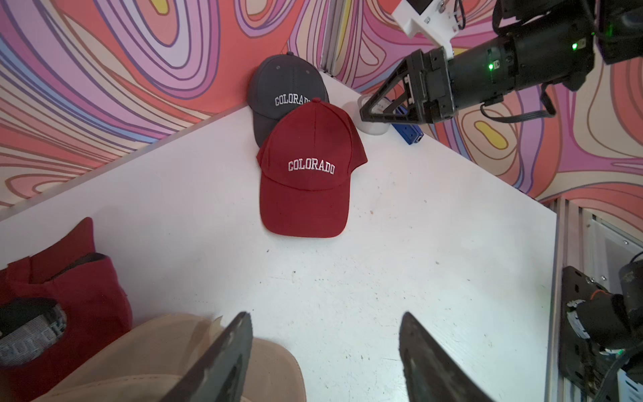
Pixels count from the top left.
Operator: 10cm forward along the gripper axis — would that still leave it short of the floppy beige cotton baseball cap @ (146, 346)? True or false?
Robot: False.
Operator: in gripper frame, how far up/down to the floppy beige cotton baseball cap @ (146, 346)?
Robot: Down: 10.9cm.
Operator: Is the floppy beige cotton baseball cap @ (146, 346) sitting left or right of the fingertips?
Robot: Left.
